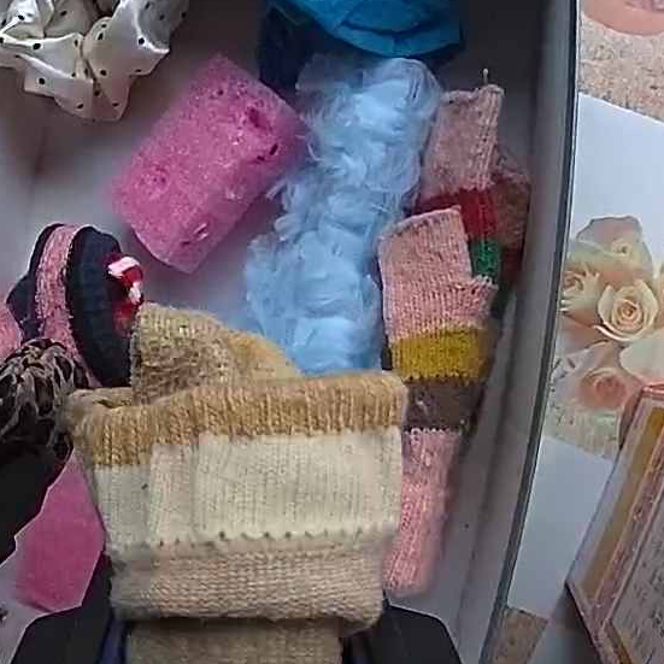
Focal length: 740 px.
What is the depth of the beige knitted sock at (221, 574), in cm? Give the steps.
Actual size ~ 3.5 cm
Opposite edges: (110, 558), (381, 599)
Size in pixels = sqrt((381 - 110)**2 + (599 - 558)**2) = 274 px
Distance from the camera = focal length * actual size / size in pixels = 740 * 3.5 / 274 = 9.5 cm
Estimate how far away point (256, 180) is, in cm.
24.9
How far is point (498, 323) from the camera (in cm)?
20.8
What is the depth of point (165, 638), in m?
0.09
